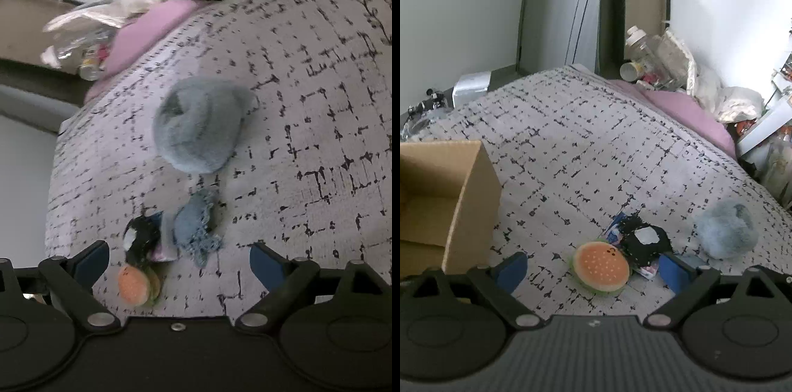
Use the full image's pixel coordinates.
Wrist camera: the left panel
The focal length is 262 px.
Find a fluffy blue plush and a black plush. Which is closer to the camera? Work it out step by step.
Fluffy blue plush: at (199, 123), depth: about 19.6 cm
Black plush: at (141, 236), depth: about 24.7 cm
Comparison: 19.6 < 24.7
Closer to the camera: fluffy blue plush
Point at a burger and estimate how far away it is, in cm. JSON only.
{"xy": [136, 285], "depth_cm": 25.0}
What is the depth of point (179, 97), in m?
0.222
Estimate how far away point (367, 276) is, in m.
0.066
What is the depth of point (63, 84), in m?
0.616
